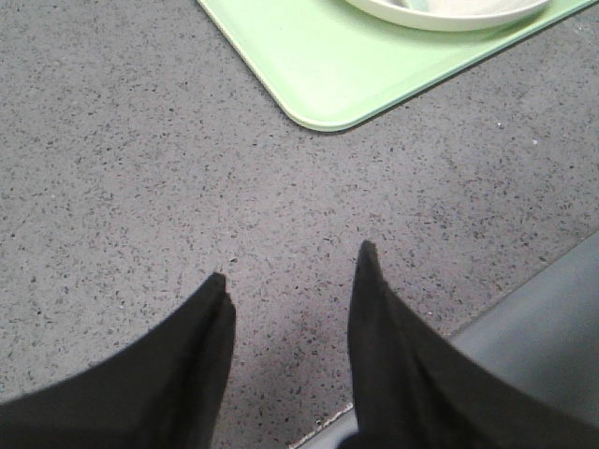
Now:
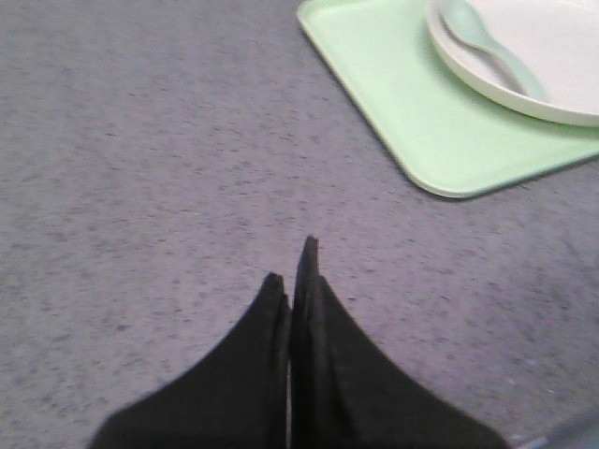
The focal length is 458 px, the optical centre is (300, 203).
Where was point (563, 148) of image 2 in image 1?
[445, 57]
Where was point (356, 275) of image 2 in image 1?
[236, 232]
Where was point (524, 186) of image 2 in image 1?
[406, 106]
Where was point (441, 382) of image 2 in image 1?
[326, 326]
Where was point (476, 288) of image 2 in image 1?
[359, 224]
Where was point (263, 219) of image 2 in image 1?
[132, 187]
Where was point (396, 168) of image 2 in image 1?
[273, 107]
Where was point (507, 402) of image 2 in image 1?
hidden
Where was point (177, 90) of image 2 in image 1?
[18, 50]
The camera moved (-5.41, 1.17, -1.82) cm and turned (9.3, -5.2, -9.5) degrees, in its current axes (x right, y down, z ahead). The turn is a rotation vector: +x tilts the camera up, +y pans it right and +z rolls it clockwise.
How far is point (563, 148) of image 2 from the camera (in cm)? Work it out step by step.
Match in image 1: (445, 57)
Lens distortion: small
Without the rotation = (445, 57) rotated by (-9.3, 5.2, 9.5) degrees = (503, 161)
Shift in x = 503 - 563 = -60 px
Pixels from centre = 503 - 300 = 203 px
Depth = (focal length * move right - pixels from centre * move ahead) / shift = (458 * (-5.41) - 203 * (-1.82)) / (-60) = (-2477.78 - (-369.46)) / (-60) = -2108.32 / (-60) = 35.1 cm
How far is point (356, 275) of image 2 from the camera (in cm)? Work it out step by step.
Match in image 1: (236, 232)
Lens distortion: small
Without the rotation = (236, 232) rotated by (-9.3, 5.2, 9.5) degrees = (267, 299)
Shift in x = 267 - 356 = -89 px
Pixels from centre = 267 - 300 = -33 px
Depth = (focal length * move right - pixels from centre * move ahead) / shift = (458 * (-5.41) - (-33) * (-1.82)) / (-89) = (-2477.78 - 60.06) / (-89) = -2537.84 / (-89) = 28.5 cm
